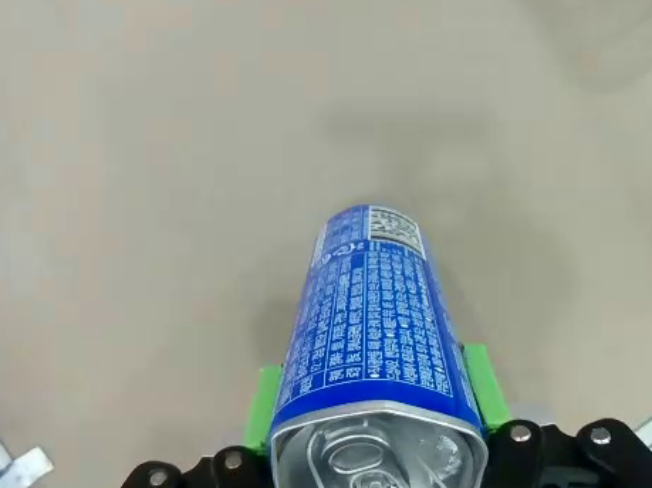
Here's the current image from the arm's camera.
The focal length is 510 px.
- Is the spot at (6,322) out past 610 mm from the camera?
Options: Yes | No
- No
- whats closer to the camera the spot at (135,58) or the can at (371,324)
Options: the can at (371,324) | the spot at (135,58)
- the can at (371,324)
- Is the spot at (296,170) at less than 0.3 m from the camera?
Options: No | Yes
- Yes
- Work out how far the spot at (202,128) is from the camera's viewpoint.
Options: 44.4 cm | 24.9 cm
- 24.9 cm
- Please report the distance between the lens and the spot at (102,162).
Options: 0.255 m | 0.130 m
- 0.255 m
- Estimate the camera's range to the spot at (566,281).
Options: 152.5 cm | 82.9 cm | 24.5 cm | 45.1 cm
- 24.5 cm
